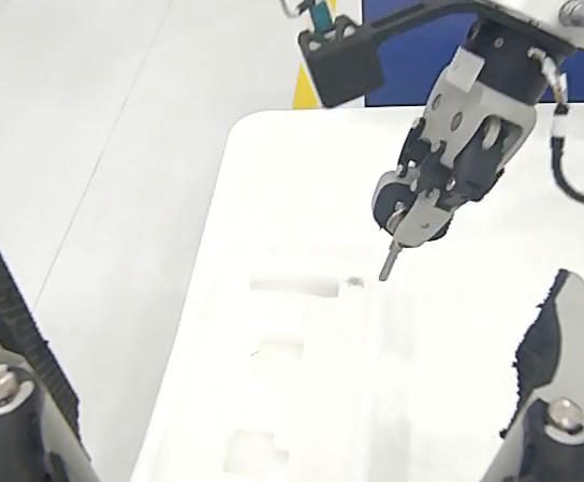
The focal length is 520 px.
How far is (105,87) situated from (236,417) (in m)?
1.72

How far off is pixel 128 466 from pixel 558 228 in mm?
953

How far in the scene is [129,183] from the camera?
1576 millimetres

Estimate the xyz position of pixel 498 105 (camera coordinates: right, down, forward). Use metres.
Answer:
(0.115, -0.075, 0.286)

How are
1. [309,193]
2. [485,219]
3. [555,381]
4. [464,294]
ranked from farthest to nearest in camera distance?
[309,193]
[485,219]
[464,294]
[555,381]

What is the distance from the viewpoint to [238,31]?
1990mm

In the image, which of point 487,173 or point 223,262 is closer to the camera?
point 487,173

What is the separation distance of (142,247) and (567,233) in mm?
1116

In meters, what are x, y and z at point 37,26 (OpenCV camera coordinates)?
(-1.127, -0.950, 2.244)

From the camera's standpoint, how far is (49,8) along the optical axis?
91.36 inches

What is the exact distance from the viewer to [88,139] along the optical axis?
1.73 metres

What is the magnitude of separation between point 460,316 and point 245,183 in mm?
322

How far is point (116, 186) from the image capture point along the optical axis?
1577mm

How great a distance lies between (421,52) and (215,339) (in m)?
0.50

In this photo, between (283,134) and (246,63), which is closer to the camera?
(283,134)

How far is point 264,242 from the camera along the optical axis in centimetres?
58.3

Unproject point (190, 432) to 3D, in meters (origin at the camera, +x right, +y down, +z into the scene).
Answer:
(-0.091, 0.172, 0.457)

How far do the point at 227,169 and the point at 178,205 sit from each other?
82.8 cm

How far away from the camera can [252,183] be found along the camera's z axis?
684 millimetres

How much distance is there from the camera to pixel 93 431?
3.712 ft

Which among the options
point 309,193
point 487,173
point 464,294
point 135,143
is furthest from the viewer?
point 135,143

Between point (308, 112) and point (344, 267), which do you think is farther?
point (308, 112)

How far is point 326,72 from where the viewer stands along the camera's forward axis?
0.872 ft
